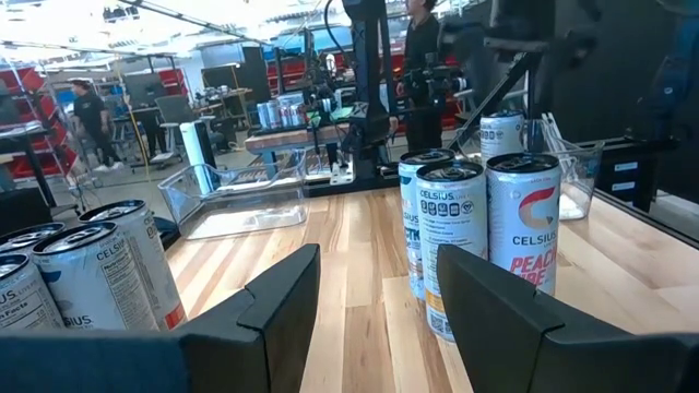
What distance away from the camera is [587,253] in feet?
1.393

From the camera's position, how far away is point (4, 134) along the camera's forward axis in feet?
10.283

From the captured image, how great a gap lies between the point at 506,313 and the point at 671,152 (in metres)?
0.936

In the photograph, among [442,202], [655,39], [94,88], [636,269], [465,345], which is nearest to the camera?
[465,345]

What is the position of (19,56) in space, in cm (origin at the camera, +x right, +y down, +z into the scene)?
(-334.3, -144.2, 352.0)

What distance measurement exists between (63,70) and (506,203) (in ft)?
15.888

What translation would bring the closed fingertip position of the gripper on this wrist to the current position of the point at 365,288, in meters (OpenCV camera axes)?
(0.005, 0.087, 0.313)

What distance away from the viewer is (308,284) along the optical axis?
87mm

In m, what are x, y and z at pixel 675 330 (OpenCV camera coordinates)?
(0.276, 0.111, 0.299)

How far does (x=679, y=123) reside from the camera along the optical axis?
70.4 centimetres

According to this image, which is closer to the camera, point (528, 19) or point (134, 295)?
point (134, 295)

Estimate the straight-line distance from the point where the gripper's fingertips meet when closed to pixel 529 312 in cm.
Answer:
5.0

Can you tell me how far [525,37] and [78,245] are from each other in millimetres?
499

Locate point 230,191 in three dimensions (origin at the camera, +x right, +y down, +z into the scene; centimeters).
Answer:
(-26.0, -1.8, 75.9)

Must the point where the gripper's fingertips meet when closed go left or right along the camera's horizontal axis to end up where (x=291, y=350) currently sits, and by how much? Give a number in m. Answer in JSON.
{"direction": "left", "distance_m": 0.023}

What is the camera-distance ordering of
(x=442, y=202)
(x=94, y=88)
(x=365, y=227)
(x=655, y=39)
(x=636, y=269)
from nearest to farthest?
1. (x=442, y=202)
2. (x=636, y=269)
3. (x=365, y=227)
4. (x=655, y=39)
5. (x=94, y=88)

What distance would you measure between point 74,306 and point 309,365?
0.191 meters

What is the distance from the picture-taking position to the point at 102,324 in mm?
264

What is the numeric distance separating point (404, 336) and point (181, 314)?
229 mm

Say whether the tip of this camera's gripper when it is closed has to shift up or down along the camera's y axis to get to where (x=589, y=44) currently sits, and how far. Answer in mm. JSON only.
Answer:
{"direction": "up", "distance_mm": 201}

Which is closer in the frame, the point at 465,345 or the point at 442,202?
the point at 465,345

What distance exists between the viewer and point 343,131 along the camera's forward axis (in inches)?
30.74

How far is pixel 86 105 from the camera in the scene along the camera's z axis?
379.3 cm

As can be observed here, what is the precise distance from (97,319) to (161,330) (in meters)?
0.087

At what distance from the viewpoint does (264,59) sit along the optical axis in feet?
12.877

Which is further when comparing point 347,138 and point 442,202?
point 347,138

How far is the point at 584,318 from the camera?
0.205ft
